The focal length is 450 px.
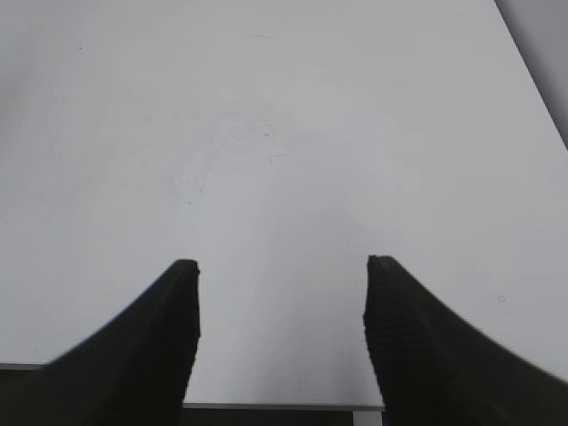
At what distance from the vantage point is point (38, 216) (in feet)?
1.33

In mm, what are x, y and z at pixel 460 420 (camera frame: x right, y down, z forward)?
(25, 30, 65)

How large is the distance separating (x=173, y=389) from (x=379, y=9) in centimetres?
61.4

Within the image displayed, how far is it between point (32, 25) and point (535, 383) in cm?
67.0

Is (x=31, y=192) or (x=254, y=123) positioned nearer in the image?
(x=31, y=192)

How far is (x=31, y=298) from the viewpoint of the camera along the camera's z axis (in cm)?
36.0

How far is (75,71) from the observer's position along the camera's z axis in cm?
51.8

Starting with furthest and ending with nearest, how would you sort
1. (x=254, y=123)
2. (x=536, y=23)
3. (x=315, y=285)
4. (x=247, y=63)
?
1. (x=536, y=23)
2. (x=247, y=63)
3. (x=254, y=123)
4. (x=315, y=285)

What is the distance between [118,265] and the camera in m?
0.38

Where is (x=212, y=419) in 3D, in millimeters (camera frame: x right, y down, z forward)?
(-50, 145, 324)

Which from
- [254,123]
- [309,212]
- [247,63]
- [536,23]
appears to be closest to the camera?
[309,212]

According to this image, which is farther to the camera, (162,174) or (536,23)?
(536,23)

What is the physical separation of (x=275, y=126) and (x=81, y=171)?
7.75 inches

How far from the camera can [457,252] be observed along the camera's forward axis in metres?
0.39

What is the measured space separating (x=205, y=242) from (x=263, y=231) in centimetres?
5.2

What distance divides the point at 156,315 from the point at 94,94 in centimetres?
47.2

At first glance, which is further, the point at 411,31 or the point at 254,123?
the point at 411,31

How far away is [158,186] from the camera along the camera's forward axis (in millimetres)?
425

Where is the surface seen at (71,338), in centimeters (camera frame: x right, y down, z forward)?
(-15.9, 9.4, 34.2)

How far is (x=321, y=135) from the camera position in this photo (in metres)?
0.47

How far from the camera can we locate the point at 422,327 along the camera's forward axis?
3.32 inches

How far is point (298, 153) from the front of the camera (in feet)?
1.48

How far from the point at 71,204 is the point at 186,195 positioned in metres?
0.10
